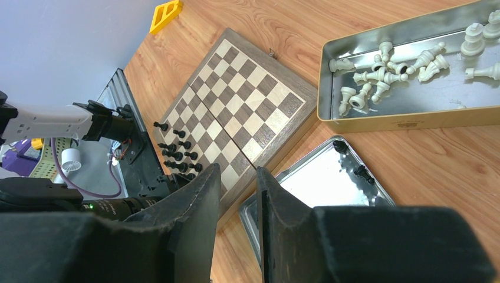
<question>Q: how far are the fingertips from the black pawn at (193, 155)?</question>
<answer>32.5 cm from the fingertips.</answer>
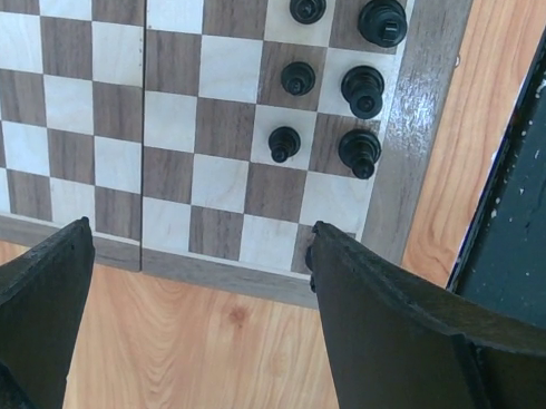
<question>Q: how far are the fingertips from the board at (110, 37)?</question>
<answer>13.6 cm from the fingertips.</answer>
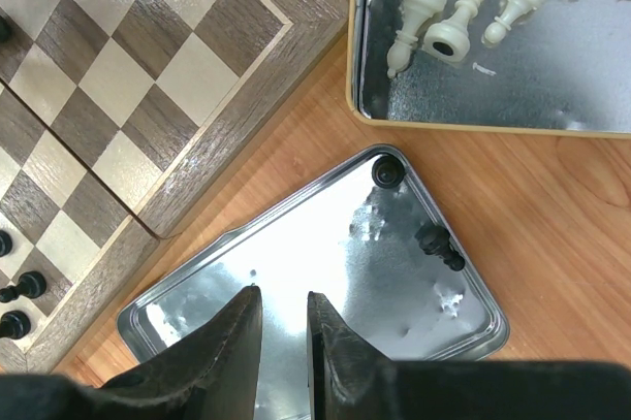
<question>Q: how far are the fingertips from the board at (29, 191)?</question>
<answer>17.4 cm from the fingertips.</answer>
